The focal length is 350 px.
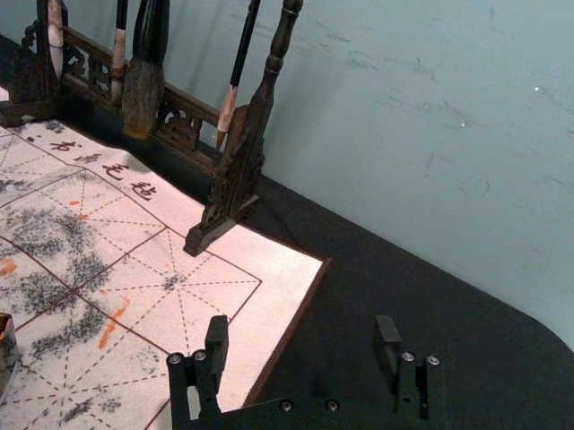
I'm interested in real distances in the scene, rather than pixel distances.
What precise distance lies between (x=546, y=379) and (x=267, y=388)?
26.1 cm

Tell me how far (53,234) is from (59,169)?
0.095 m

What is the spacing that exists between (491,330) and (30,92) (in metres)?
0.526

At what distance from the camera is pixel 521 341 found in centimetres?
34.2

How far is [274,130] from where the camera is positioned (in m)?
0.418

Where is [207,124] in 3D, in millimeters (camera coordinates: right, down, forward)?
(-95, -111, 433)

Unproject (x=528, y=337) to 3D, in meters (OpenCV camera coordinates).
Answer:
(0.244, 0.123, 0.350)

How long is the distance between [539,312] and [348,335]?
247mm

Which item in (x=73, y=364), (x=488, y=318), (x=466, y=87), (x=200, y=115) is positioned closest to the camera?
(x=73, y=364)

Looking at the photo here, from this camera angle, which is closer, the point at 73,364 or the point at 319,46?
the point at 73,364

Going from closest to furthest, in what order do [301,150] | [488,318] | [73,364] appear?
[73,364] → [488,318] → [301,150]

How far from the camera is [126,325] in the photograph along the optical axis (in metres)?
0.236

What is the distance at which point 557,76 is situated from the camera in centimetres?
29.7

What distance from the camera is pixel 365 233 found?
41.0 cm

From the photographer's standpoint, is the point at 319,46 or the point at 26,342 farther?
the point at 319,46

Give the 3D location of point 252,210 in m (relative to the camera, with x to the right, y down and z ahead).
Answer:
(-0.034, -0.004, 0.375)

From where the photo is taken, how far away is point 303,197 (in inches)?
17.02

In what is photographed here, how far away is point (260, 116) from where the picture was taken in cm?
27.4

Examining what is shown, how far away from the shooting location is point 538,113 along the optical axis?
31.2cm

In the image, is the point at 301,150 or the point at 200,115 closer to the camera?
the point at 200,115

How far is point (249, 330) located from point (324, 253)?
0.409ft

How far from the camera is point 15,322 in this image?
21.4cm

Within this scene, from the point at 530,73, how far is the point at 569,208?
133 mm
